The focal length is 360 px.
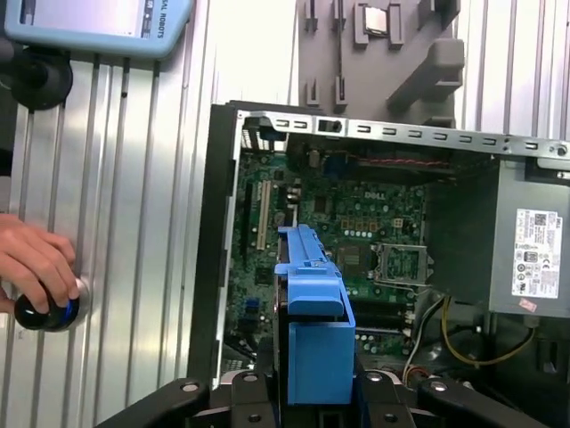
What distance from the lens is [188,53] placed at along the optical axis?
0.472 metres

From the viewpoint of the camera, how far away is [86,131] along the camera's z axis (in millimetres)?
466

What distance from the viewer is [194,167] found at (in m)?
0.468

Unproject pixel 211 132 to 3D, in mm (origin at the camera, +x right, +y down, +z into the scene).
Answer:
(-59, -71, 292)

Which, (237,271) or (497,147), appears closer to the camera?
(497,147)

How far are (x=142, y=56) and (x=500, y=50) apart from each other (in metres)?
0.481

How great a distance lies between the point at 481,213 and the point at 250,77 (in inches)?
12.89

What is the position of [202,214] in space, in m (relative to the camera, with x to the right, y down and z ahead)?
(-0.066, -0.003, 0.290)

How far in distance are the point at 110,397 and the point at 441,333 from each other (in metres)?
0.430

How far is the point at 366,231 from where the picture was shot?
451 millimetres

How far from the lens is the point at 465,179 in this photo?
37.1cm

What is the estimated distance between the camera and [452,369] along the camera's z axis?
1.459 feet

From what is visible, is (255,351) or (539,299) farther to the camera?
(255,351)

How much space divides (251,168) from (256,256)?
111 millimetres

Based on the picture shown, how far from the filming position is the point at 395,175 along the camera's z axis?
370 millimetres

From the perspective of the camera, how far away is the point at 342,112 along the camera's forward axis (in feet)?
1.534

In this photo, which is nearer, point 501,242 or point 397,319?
point 501,242

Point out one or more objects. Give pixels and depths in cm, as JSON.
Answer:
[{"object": "pendant", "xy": [97, 27], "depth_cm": 43.9}, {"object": "disk", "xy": [311, 330], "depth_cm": 11.2}, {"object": "green motherboard", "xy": [356, 232], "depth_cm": 44.5}]
